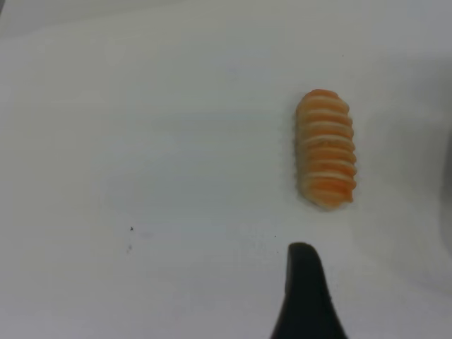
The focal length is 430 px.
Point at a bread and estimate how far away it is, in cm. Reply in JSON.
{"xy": [325, 156], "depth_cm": 46.6}
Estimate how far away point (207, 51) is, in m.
0.578
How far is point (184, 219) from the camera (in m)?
0.471
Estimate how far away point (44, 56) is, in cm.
56.1
